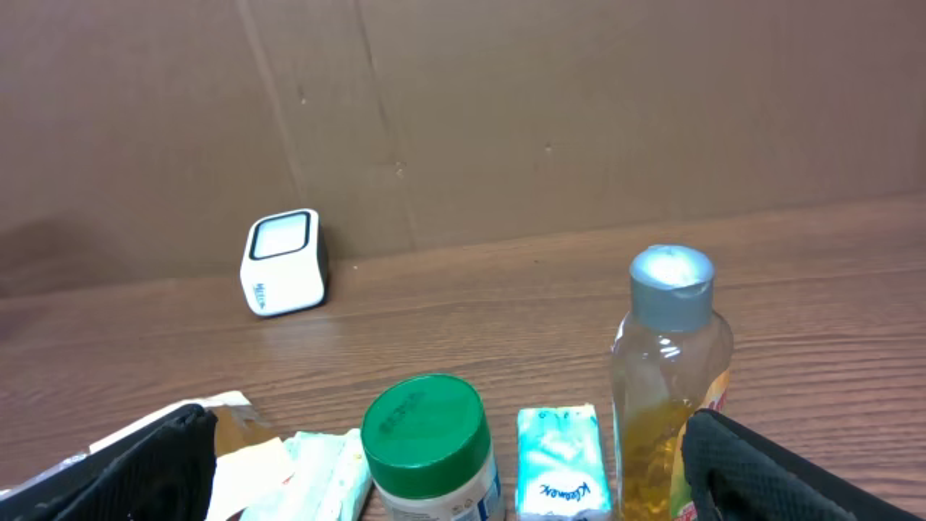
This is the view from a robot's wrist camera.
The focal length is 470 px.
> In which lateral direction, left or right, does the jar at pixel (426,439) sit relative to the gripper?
left
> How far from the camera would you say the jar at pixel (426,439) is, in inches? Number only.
9.0
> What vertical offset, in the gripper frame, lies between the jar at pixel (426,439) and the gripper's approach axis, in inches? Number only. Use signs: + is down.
+4.1
